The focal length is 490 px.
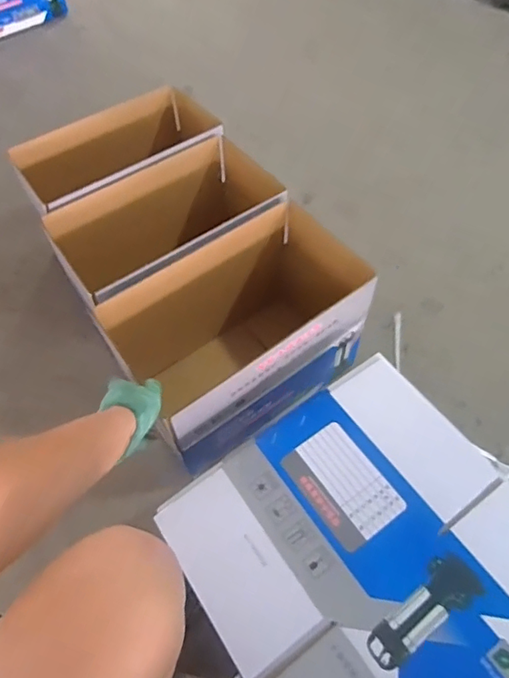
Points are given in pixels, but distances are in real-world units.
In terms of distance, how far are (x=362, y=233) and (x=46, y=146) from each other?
0.82 meters

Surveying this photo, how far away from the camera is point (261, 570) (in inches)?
23.68

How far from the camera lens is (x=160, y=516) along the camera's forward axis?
63.0cm

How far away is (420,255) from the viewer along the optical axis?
1.26 metres

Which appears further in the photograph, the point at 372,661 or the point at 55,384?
the point at 55,384

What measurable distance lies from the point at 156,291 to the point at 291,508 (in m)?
0.41

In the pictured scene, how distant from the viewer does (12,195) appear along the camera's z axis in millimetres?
1282

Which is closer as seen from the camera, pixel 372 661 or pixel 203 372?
pixel 372 661

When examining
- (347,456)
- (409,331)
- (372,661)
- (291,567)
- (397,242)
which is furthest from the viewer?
(397,242)

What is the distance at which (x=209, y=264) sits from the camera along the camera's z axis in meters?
0.85

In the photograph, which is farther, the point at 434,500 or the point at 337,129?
the point at 337,129

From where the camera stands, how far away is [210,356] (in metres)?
1.04

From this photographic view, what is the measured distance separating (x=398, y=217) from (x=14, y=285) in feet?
3.22

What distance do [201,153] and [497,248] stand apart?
0.72m

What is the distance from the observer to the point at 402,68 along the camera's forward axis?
157.9 centimetres

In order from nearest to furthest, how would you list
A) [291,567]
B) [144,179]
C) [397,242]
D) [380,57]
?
[291,567]
[144,179]
[397,242]
[380,57]

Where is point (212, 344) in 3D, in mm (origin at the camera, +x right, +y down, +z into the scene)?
(-90, 12, 1034)

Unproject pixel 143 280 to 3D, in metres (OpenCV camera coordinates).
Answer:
(-0.182, -0.096, 0.791)

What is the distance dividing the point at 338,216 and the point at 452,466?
870 mm

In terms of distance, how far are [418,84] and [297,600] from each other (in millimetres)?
1500

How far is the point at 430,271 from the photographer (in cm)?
124.6

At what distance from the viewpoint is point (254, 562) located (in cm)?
60.6

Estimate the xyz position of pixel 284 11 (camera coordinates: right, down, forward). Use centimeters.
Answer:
(11.0, -122.0, 180.6)
